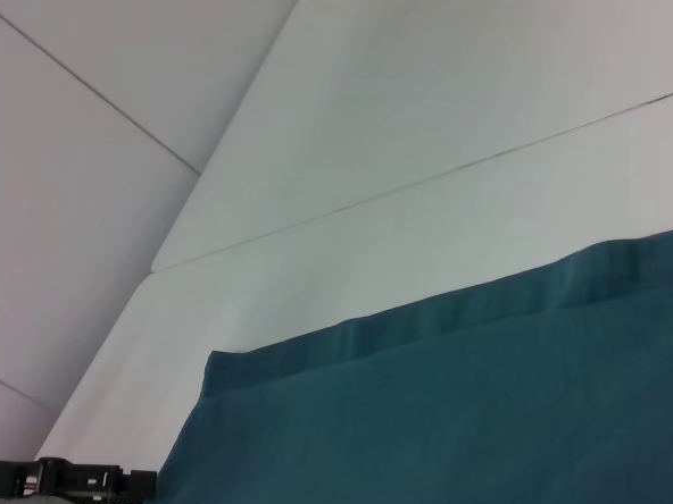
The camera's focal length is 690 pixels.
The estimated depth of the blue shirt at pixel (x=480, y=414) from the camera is thirty-five centimetres.
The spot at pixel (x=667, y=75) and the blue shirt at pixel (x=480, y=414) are twenty-three centimetres apart.
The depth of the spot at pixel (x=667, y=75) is forty centimetres.
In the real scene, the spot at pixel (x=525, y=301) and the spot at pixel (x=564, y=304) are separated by three centimetres, point to point.
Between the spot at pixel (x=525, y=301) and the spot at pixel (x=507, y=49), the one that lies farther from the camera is the spot at pixel (x=507, y=49).
